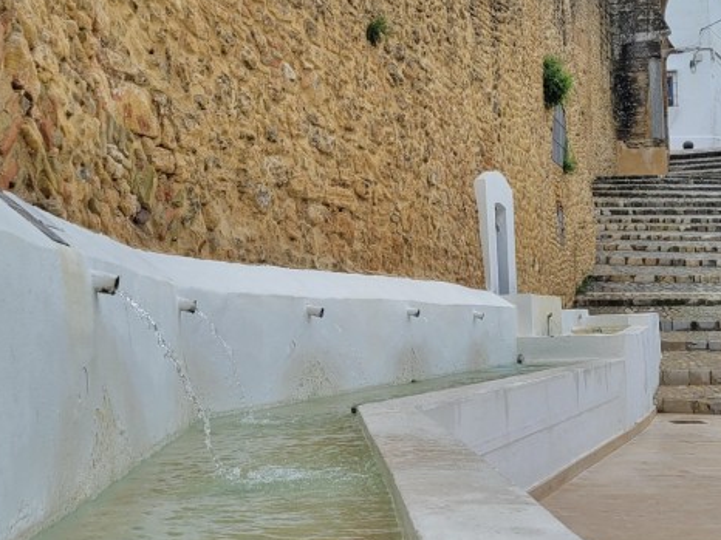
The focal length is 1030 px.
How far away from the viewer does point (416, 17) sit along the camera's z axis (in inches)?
386

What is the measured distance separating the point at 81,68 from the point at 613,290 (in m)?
11.3

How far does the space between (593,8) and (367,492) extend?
20.2 metres

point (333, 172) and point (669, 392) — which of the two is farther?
point (669, 392)

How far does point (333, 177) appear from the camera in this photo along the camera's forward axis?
7.53 metres

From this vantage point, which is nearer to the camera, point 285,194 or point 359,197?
point 285,194

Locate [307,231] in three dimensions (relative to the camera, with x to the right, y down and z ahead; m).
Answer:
(-0.36, -0.26, 6.98)

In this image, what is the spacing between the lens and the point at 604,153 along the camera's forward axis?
2309cm

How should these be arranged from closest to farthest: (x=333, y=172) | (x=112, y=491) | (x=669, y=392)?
(x=112, y=491)
(x=333, y=172)
(x=669, y=392)

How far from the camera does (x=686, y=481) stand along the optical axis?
17.5 feet

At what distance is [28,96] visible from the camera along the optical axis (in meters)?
3.77

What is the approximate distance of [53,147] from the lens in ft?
13.0

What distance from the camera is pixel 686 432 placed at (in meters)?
7.75

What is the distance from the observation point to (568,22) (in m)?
19.0

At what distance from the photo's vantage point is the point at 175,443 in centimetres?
414

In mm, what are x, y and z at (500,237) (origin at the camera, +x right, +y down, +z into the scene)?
(1640, -374, 12060)

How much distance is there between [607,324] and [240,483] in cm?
844

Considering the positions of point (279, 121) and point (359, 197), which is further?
point (359, 197)

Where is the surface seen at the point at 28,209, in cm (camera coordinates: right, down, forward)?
(-101, -18, 315)

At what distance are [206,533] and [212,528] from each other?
0.12ft

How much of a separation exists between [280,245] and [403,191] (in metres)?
2.76

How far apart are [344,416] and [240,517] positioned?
206 centimetres

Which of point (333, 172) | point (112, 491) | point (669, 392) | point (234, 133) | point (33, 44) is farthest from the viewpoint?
point (669, 392)
